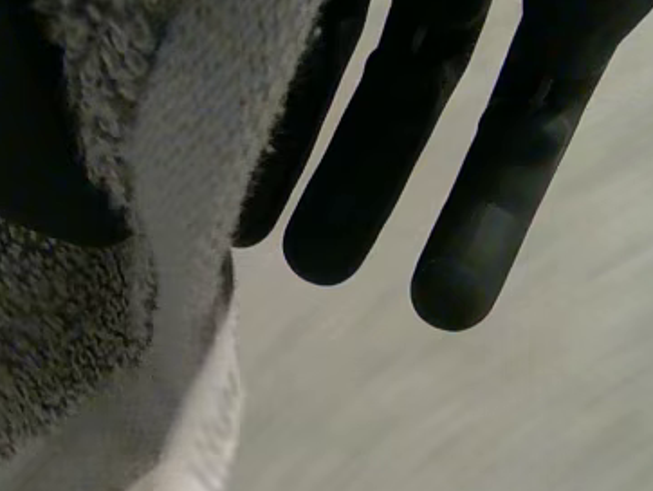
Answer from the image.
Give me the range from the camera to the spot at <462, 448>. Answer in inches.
Approx. 21.0 inches.
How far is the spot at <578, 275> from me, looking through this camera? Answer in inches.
Approx. 20.9 inches.
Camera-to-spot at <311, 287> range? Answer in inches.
Approx. 21.2 inches.
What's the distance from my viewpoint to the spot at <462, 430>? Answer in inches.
Approx. 21.0 inches.
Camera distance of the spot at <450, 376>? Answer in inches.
Approx. 21.0 inches.
